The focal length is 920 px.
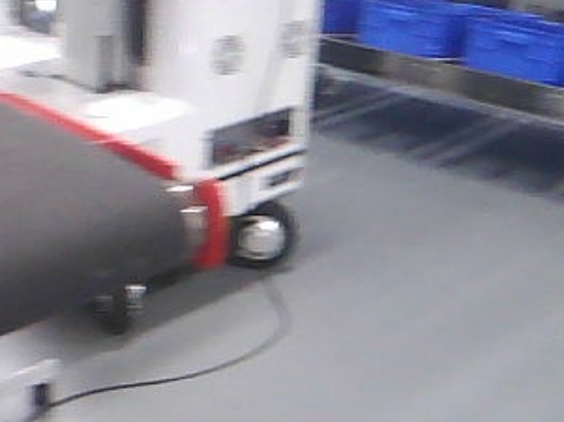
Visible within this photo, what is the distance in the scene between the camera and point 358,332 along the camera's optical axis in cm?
220.6

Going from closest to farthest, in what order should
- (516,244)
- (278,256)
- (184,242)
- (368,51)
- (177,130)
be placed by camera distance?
(184,242) < (177,130) < (278,256) < (516,244) < (368,51)

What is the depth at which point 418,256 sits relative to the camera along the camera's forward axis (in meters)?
2.634

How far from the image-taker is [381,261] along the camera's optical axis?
257.5 cm

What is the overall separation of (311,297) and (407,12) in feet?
4.408

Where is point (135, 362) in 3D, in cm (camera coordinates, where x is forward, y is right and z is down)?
(199.3, -31.9, 33.3)

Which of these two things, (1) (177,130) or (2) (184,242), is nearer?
(2) (184,242)

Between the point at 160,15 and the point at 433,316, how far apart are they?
3.226 ft

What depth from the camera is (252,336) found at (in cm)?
214.3

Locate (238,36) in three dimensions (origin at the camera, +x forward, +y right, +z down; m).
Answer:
(2.070, -0.096, -0.384)

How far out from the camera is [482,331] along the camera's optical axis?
2268 millimetres

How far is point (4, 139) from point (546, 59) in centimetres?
234.9

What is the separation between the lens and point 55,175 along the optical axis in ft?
2.868

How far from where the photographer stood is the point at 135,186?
89.6 cm

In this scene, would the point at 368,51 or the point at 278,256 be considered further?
the point at 368,51

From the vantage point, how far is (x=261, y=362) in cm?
204.0

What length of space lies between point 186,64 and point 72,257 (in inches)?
49.33

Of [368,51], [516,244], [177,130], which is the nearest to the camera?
[177,130]

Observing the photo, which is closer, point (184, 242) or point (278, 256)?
point (184, 242)

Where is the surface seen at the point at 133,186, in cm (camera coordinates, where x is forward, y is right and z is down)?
(89.5, -14.4, -2.4)

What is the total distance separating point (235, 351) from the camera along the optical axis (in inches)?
81.63

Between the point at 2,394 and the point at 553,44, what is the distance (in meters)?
2.012

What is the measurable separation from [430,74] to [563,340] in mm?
1260
